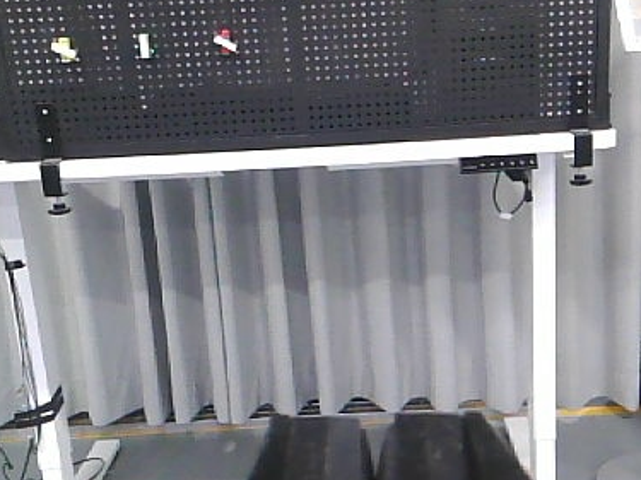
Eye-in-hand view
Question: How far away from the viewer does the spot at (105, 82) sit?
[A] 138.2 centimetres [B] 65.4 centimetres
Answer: A

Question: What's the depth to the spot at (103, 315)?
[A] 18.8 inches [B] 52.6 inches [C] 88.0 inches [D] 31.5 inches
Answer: C

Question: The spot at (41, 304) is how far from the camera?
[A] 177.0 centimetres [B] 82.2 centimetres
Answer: A

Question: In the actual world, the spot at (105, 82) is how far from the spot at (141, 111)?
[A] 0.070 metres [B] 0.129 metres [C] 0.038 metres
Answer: A

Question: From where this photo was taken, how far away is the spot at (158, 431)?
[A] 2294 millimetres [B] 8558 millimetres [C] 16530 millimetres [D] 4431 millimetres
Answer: A

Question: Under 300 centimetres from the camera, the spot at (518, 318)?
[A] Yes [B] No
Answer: A

